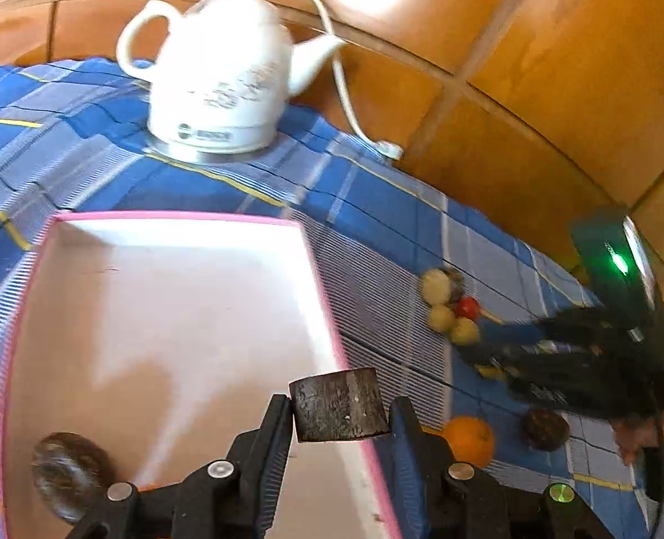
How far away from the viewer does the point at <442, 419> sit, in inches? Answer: The depth is 8.8 in.
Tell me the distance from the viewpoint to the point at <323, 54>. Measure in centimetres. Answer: Roughly 30.9 cm.
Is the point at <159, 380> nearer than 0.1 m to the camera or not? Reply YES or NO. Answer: NO
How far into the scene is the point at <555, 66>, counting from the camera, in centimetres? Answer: About 33.9 cm.
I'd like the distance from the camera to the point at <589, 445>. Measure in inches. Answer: Around 10.5 in.
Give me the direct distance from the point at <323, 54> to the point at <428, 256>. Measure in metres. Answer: Estimated: 0.246 m.
